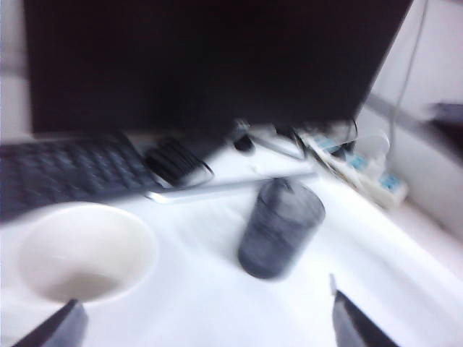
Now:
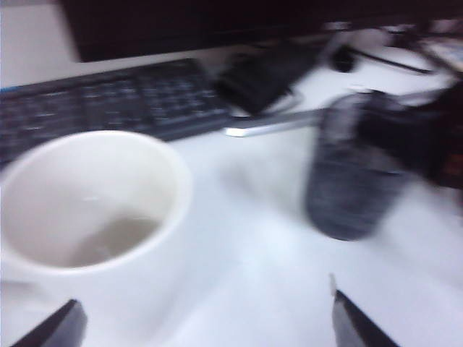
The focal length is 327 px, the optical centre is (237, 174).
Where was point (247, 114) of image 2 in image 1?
[170, 186]
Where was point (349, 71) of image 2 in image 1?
[248, 153]
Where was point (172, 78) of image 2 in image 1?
[105, 152]
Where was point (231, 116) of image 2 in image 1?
[158, 187]
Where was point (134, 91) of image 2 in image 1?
[70, 162]
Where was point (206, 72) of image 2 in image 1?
[135, 148]
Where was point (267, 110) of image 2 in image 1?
[186, 183]
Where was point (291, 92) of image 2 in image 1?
[205, 168]
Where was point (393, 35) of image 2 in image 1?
[278, 128]
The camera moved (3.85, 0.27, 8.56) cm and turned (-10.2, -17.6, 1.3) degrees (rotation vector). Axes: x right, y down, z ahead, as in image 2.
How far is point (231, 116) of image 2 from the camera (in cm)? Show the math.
In image 1: (158, 187)
Lens distortion: small
Corrected for the turn = (158, 187) rotated by (10.2, 17.6, -1.3) degrees = (260, 129)
Parallax in x = 260 - 231 = 29 px
Pixels from centre = 260 - 237 = 23 px
Depth = (focal length * move right - pixels from centre * move ahead) / parallax = (327 * 3.85 - 23 * 8.56) / 29 = (1258.95 - 196.88) / 29 = 1062.07 / 29 = 36.6 cm
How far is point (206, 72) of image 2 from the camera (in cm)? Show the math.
In image 1: (135, 148)
Lens distortion: small
Corrected for the turn = (135, 148) rotated by (10.2, 17.6, -1.3) degrees = (236, 91)
Parallax in x = 236 - 206 = 30 px
Pixels from centre = 236 - 237 = -1 px
Depth = (focal length * move right - pixels from centre * move ahead) / parallax = (327 * 3.85 - (-1) * 8.56) / 30 = (1258.95 - (-8.56)) / 30 = 1267.51 / 30 = 42.3 cm
